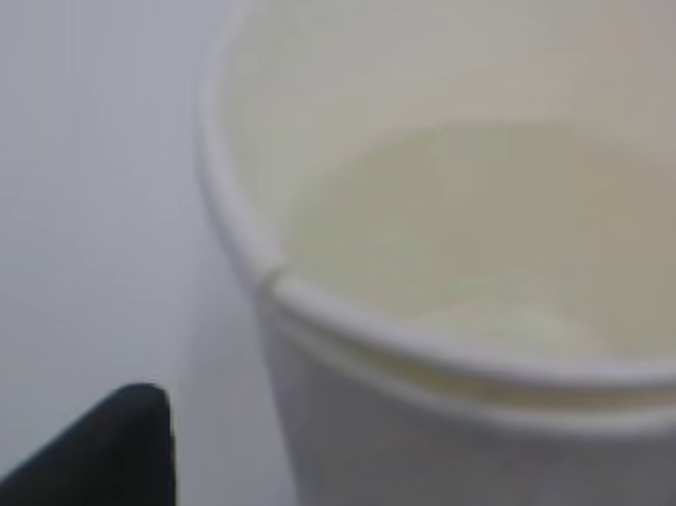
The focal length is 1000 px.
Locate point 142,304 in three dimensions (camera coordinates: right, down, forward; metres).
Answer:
(-0.038, 0.010, 0.202)

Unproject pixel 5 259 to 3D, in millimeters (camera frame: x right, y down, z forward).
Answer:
(-66, 1, 212)

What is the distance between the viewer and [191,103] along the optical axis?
0.814 feet

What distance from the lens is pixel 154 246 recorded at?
0.701 ft

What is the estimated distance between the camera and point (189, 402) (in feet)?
0.61

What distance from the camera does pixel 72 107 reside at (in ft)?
0.81

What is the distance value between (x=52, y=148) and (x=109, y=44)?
43 millimetres

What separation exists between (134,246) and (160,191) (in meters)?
0.02

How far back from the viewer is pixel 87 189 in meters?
0.23

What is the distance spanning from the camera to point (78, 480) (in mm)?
95

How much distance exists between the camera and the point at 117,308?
0.662 ft

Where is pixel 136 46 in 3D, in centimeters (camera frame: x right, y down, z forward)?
(-5.2, -5.4, 26.5)

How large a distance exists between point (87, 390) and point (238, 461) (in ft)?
0.10

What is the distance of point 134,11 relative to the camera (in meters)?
0.28

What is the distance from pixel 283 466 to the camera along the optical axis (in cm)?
17.6
